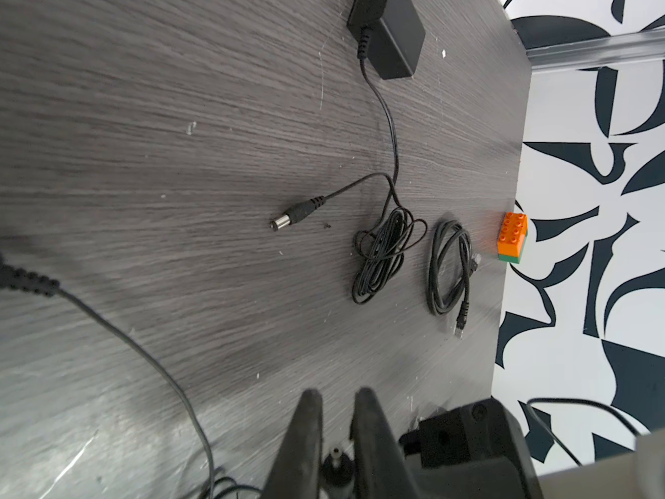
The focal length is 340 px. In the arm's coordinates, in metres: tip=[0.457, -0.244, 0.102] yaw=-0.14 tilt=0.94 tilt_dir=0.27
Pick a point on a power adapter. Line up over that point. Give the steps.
Power adapter: pixel (382, 10)
Where the gripper would land: (178, 326)
Gap right in the image ≈ 0.112 m
Gap up in the image ≈ 0.146 m
Image right, in the arm's axes = (cos(yaw), sin(yaw)) = (cos(-0.14), sin(-0.14)) = (0.990, -0.140)
Image up, in the arm's axes = (-sin(yaw), cos(yaw)) = (0.140, 0.990)
Move = gap right × image right + gap up × image up = 0.112 × (0.990, -0.140) + 0.146 × (0.140, 0.990) = (0.131, 0.129) m
New position = tip + move = (0.457, -0.244) + (0.131, 0.129) = (0.588, -0.115) m
Distance to move = √(0.131² + 0.129²) = 0.184 m
Lined up before moving (within 0.02 m)? 0.184 ≥ 0.02, so no
